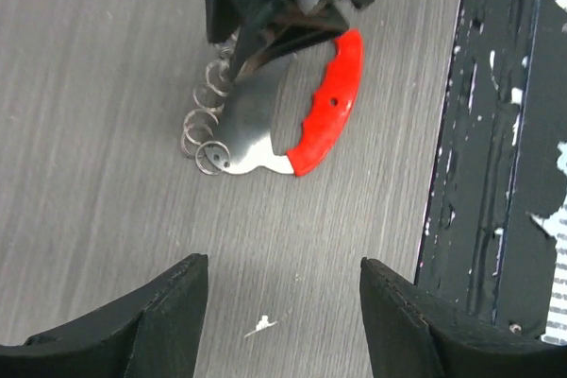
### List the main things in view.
A red-handled tool, a wire coil, a white scrap, black gripper fingers

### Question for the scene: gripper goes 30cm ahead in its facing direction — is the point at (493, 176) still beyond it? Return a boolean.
false

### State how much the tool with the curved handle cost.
Can't tell its price from the photo

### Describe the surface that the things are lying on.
They are on a greyish surface with a wood-grain look.

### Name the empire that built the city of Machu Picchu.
The Inca Empire

